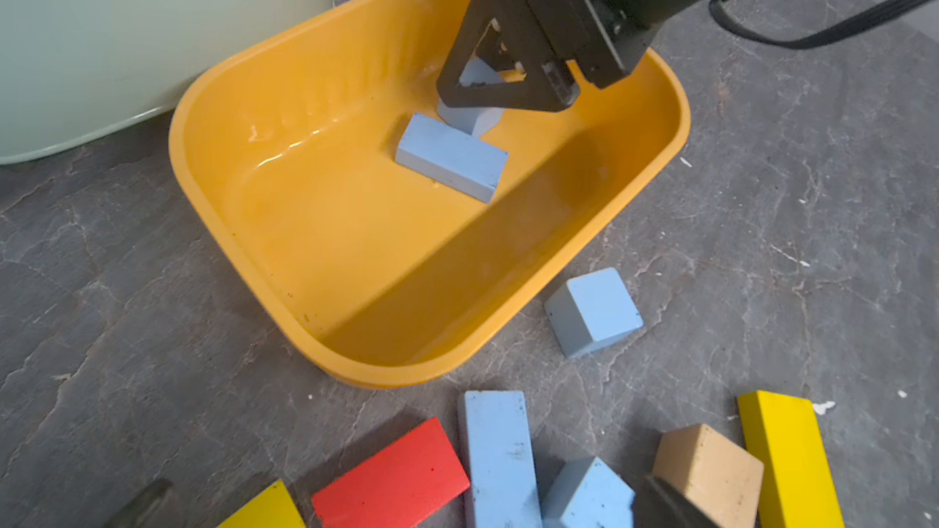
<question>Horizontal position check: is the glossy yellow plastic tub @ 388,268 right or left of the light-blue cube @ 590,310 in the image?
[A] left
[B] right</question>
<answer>[A] left</answer>
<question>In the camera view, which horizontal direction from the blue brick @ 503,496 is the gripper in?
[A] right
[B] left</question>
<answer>[B] left</answer>
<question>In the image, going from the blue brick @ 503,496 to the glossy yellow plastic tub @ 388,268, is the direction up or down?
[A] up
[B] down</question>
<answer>[A] up</answer>
